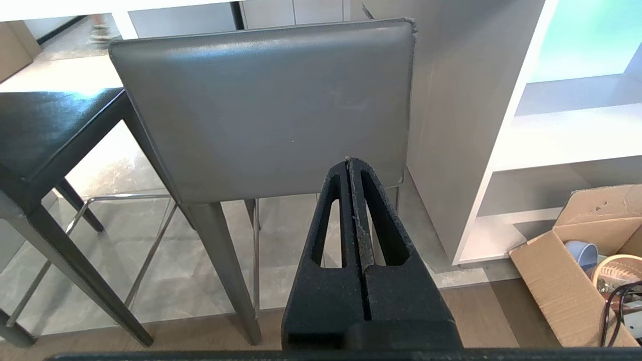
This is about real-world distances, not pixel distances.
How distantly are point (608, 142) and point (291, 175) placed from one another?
0.692 metres

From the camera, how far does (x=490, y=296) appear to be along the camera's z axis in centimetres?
90.5

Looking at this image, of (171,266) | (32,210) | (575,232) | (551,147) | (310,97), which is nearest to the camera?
(310,97)

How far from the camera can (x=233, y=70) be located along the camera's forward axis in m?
0.385

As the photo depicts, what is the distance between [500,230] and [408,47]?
75.1 cm

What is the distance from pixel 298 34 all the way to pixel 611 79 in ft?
3.177

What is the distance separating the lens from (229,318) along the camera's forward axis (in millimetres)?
914

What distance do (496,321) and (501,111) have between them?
59.6cm

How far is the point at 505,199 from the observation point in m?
1.015

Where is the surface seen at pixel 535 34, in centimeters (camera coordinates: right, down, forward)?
(31.2, -21.6, 46.3)

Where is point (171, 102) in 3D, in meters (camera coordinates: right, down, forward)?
(-0.192, -0.101, 0.406)

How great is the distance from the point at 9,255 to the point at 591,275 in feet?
5.759

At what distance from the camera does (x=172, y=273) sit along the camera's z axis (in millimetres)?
1039

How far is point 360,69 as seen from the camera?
392mm

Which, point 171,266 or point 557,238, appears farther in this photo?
point 171,266

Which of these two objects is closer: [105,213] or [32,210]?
[32,210]

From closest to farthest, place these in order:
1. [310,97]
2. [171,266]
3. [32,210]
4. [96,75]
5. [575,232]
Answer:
[310,97], [32,210], [575,232], [171,266], [96,75]

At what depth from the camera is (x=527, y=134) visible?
0.716 meters

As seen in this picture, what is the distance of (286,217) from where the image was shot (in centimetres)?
117.4

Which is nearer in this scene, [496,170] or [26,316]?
[496,170]

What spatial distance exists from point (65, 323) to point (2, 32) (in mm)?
2541

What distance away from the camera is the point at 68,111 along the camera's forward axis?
0.706 m

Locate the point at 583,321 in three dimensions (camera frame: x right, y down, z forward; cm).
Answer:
(54.7, 29.1, 66.4)
